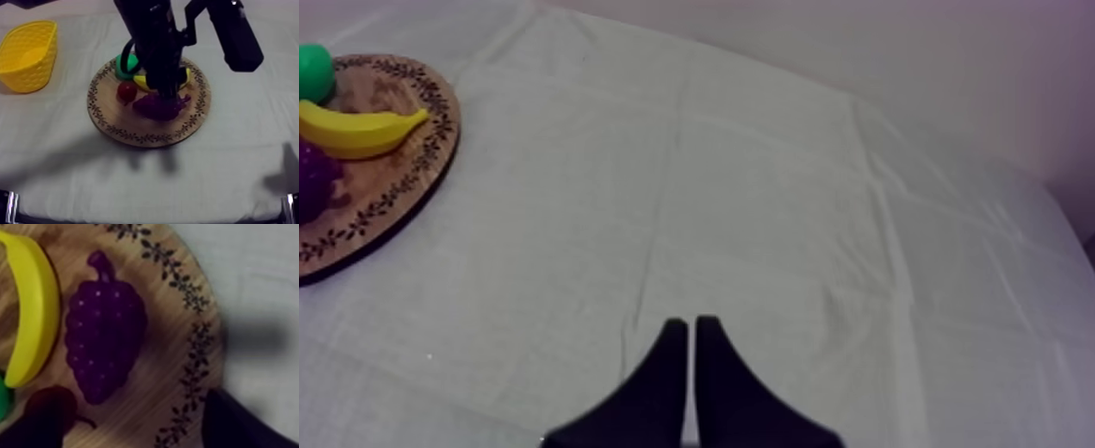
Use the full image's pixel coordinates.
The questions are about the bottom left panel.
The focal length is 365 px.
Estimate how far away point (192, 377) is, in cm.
32.3
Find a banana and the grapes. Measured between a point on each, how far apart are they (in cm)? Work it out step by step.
Banana: at (34, 306), depth ≈ 31.8 cm
Grapes: at (103, 339), depth ≈ 29.2 cm
Difference across the image ≈ 7.0 cm
Depth difference = 31.8 - 29.2 = 2.6 cm
Total distance = √(difference across the image² + depth difference²) = √(7.0² + 2.6²) = 7.5 cm
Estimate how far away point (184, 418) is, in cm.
32.9
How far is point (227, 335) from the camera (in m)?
0.320
